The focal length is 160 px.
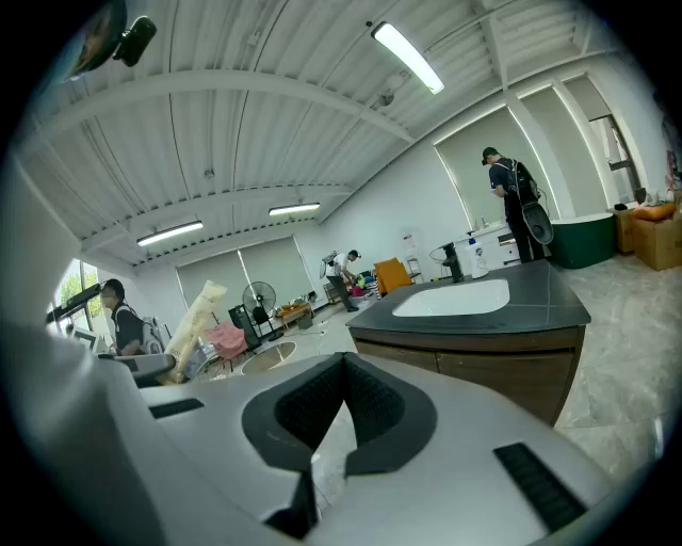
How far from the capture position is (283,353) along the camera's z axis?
1698mm

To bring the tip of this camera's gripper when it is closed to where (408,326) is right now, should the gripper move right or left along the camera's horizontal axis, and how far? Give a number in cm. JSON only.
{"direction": "right", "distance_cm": 22.2}

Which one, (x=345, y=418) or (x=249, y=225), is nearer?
(x=345, y=418)

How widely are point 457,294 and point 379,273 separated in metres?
1.70

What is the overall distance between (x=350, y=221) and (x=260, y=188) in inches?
98.65

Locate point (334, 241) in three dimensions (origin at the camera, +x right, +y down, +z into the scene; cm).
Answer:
(-30.1, -102.7, 513.3)

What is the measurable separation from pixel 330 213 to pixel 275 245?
196.5cm

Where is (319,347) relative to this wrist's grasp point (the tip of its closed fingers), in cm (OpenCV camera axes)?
(-37.8, 112.0, 230.5)

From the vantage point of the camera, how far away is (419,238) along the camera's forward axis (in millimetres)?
3108

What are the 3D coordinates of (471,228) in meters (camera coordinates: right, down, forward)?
(2.237, -0.779, 2.325)

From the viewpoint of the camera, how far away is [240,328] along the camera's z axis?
3.18 meters

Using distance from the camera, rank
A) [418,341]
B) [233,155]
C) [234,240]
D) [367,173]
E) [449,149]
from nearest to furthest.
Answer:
[418,341] → [233,155] → [449,149] → [367,173] → [234,240]

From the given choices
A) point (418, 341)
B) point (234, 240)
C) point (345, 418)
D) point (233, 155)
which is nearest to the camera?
point (418, 341)

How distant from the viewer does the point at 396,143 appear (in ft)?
8.55

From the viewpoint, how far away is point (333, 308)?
4.53m

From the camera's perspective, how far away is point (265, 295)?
3962 millimetres

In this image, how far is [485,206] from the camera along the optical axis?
2.06 m

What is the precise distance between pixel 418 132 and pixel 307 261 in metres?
4.36

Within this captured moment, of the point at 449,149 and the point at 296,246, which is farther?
the point at 296,246

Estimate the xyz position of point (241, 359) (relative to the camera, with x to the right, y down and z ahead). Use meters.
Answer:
(-2.179, 1.852, 2.862)

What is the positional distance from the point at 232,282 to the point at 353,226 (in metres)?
3.64

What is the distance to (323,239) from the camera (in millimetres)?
5387

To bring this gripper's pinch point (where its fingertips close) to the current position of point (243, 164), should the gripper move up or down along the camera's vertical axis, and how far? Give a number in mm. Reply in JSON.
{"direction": "up", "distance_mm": 1636}

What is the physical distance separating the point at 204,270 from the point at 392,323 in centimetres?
479.7

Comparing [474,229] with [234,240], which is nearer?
[474,229]

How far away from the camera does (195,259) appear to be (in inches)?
129.50

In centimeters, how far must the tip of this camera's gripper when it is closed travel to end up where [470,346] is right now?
40.8
